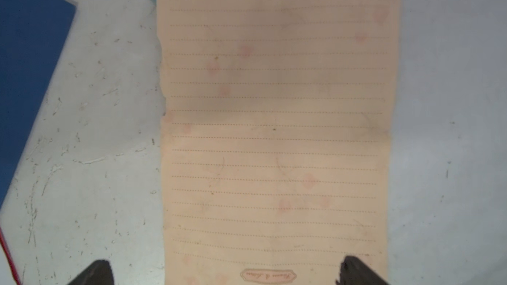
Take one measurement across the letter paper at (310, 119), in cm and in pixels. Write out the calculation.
Actual span ≈ 14.2 cm
Opposite edges: (161, 123), (391, 117)
Span in pixels = √((391 - 161)² + (123 - 117)²) = 230 px
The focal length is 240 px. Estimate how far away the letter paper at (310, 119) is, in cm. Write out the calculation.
Depth = focal length · actual span / span in pixels = 240 · 14.2 / 230 = 14.8 cm
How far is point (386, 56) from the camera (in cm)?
14.4
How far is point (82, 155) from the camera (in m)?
0.167
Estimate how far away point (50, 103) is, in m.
0.166
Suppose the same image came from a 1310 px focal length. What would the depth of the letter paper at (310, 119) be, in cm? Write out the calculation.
Depth = focal length · actual span / span in pixels = 1310 · 14.2 / 230 = 80.9 cm
